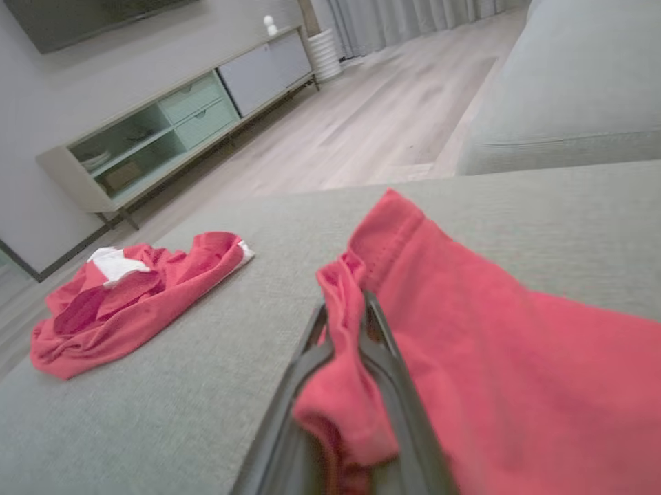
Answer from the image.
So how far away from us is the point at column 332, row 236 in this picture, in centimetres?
31.9 cm.
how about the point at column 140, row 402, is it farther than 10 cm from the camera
Yes.
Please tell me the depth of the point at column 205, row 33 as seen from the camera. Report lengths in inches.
96.7 in.
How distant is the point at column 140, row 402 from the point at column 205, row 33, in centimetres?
282.0 cm.
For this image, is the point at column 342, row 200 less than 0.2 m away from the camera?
No.
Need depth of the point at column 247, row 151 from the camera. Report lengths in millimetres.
2279 mm.
